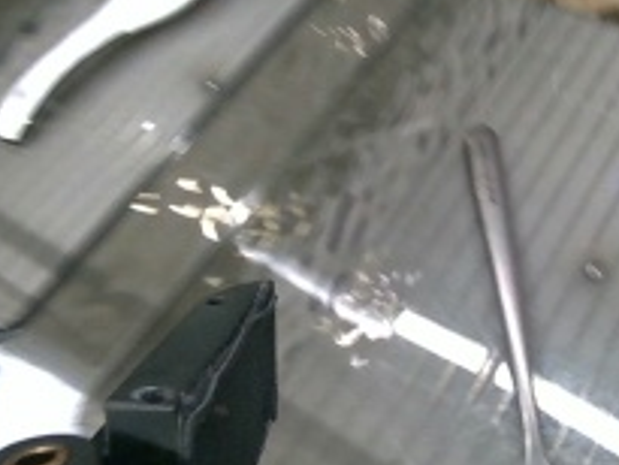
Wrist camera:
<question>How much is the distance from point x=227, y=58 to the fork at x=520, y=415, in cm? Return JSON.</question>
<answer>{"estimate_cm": 19.9}</answer>
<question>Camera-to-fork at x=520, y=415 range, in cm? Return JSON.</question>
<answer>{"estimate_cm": 19.6}</answer>
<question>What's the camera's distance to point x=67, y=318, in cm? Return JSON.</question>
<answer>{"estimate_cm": 18.2}</answer>
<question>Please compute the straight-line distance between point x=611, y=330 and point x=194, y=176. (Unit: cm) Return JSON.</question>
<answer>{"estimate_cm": 13.9}</answer>
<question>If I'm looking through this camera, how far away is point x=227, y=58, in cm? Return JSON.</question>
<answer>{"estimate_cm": 30.5}</answer>
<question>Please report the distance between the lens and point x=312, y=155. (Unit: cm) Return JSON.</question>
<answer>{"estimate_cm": 23.2}</answer>
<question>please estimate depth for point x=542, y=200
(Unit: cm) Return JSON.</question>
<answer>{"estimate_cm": 23.3}</answer>
